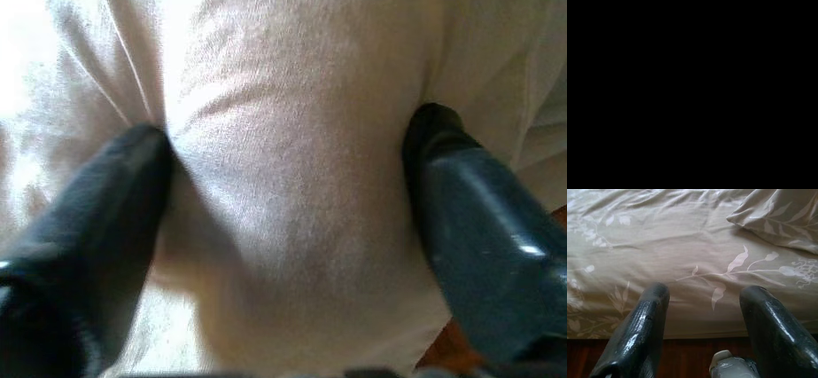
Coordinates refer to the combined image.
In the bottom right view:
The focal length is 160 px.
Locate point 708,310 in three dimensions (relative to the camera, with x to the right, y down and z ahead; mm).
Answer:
(28, 53, 314)

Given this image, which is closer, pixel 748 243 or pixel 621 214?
pixel 748 243

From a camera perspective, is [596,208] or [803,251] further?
[596,208]

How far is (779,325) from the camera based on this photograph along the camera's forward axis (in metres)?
0.061

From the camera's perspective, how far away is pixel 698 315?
324 mm

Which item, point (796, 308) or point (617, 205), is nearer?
point (796, 308)

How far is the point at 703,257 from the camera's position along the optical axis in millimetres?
329

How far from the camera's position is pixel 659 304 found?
0.070 m

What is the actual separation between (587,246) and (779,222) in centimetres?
43.0

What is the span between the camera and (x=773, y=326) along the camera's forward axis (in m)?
0.064

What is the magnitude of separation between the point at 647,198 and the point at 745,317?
0.453 metres

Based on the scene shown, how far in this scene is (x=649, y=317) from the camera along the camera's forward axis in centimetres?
6.2

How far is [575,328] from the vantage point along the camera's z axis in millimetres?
414

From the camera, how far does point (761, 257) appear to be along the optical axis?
31.3 cm

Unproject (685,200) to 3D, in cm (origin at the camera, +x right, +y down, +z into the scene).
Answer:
(-2.3, -21.9, 41.5)

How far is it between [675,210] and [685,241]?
0.363 ft

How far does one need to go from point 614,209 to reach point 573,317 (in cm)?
29.9

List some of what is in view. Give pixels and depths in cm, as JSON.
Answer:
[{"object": "bed sheet", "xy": [684, 256], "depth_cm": 33.3}]
